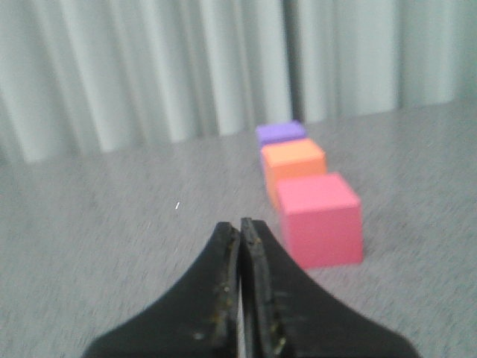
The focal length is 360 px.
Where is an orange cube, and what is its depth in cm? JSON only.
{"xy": [299, 158], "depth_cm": 39.1}
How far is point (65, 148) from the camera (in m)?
0.718
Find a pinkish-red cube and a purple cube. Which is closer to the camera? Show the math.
Pinkish-red cube: at (320, 208), depth ≈ 29.2 cm
Purple cube: at (284, 132), depth ≈ 48.9 cm
Comparison: 29.2 < 48.9
Answer: pinkish-red cube
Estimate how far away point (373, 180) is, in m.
0.454
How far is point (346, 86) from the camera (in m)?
0.723
